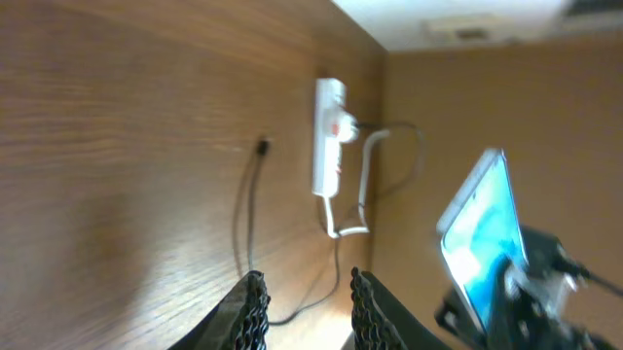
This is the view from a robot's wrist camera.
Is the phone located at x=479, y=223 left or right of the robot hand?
right
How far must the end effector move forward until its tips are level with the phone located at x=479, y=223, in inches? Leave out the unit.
3.3
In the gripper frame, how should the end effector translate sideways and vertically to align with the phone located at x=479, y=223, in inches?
right: 3.9; down: 1.3
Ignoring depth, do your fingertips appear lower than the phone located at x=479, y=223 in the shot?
yes
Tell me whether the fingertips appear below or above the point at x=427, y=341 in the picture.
above
